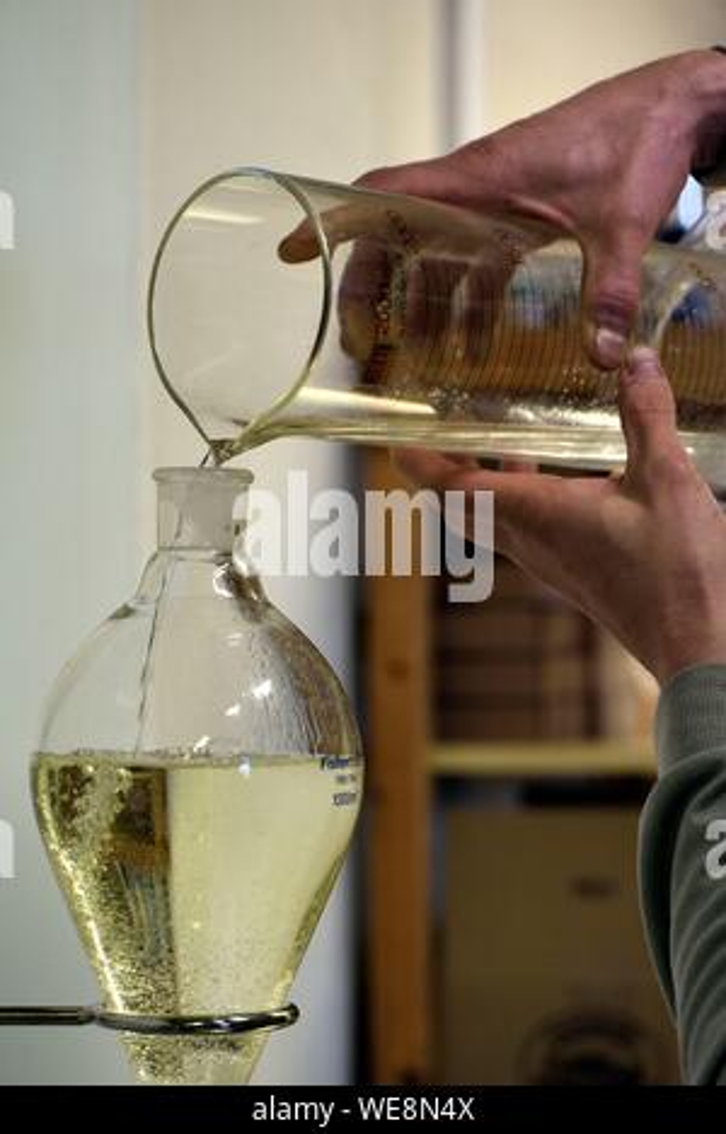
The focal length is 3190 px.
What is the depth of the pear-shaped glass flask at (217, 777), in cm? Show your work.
Opposite edges: (240, 470), (143, 1080)
Physical span ≈ 21.3 cm
Span in pixels = √((240 - 143)² + (1080 - 470)²) = 618 px
Depth = focal length · physical span / span in pixels = 3190 · 21.3 / 618 = 109.9 cm
